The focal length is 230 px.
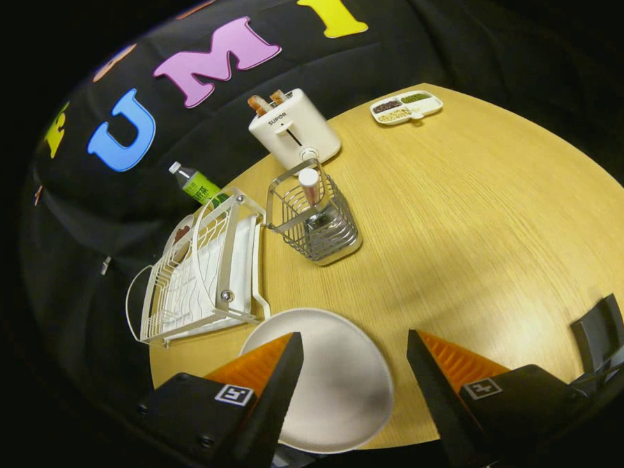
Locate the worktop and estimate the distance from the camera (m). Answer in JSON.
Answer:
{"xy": [496, 215], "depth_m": 0.173}

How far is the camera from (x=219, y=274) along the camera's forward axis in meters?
0.24

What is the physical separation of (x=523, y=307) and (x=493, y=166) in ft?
0.65

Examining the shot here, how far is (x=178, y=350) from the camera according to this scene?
0.39 meters

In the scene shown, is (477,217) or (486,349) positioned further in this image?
(477,217)

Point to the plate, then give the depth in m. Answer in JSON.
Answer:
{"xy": [337, 383], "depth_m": 0.171}

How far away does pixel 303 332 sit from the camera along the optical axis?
220mm

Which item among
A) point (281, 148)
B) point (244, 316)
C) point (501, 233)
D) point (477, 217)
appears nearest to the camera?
point (501, 233)

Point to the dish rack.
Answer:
(203, 279)

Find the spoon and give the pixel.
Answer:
[310,187]

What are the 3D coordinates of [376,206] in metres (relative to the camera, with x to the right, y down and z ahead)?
(0.080, -0.041, 0.279)

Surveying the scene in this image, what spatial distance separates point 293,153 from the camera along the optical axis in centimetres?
37.9

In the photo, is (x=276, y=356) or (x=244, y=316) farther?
(x=244, y=316)

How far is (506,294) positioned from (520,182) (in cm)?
15.3

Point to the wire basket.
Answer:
(317,219)

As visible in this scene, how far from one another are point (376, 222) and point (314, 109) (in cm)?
25.4

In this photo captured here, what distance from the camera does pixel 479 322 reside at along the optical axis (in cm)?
13.5

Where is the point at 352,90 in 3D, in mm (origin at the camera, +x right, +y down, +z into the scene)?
(99, -527, 582)

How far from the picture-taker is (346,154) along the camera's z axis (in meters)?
0.39

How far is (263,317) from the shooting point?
274mm

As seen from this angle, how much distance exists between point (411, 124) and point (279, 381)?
450 millimetres

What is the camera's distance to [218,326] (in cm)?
30.2
